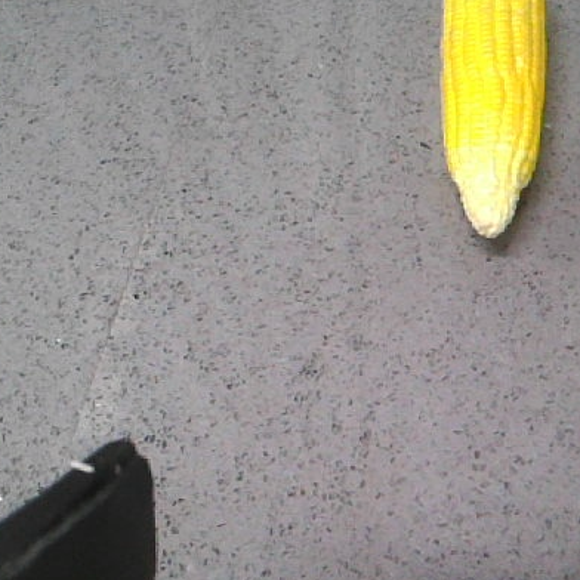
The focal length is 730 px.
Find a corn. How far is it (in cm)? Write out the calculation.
Location: (493, 2)
Edges: (443, 93), (543, 93)
Size in pixels = 543 - 443 = 100 px
Real size ≈ 4.5 cm
Distance = focal length · real size / size in pixels = 730 · 4.5 / 100 = 32.9 cm
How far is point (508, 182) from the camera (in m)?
0.303
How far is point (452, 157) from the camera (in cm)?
31.7
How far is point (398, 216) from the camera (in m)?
0.334
